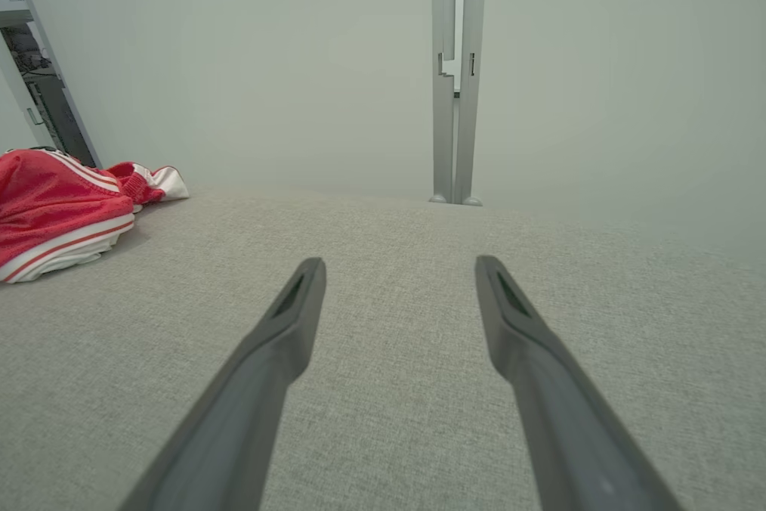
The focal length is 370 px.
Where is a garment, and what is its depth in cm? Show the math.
Location: (16, 209)
Edge pixels: (17, 149), (50, 272)
Size in the image = sqrt((50 - 17)**2 + (272 - 149)**2) = 127 px
True size ~ 11.6 cm
Distance from the camera = focal length * true size / size in the image = 370 * 11.6 / 127 = 33.8 cm
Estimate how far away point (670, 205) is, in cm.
62.0
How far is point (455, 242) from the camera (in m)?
0.35
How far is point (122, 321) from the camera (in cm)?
28.8
